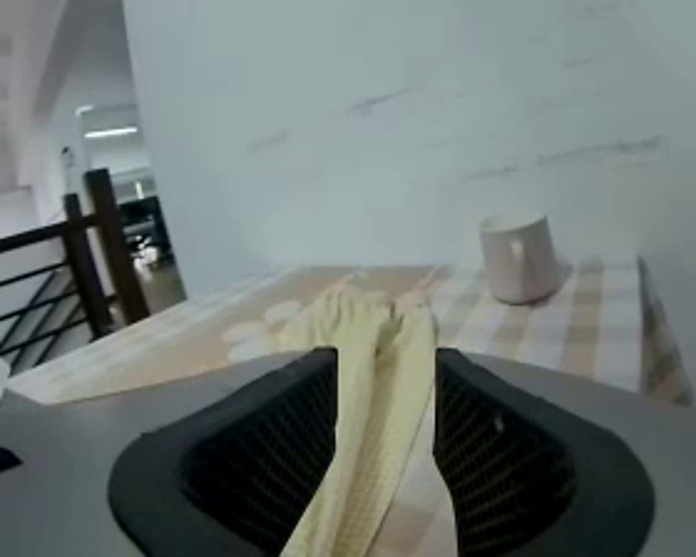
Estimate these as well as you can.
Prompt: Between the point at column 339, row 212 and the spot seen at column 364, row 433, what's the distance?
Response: 478 millimetres

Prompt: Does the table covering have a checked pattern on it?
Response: Yes, the table covering has a checked pattern.

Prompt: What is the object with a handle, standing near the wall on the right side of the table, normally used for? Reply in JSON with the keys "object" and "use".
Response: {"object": "mug", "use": "holding drinks such as coffee or tea"}

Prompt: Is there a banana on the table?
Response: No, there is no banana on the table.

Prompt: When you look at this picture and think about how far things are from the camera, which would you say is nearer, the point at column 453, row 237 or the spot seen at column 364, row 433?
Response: the spot seen at column 364, row 433

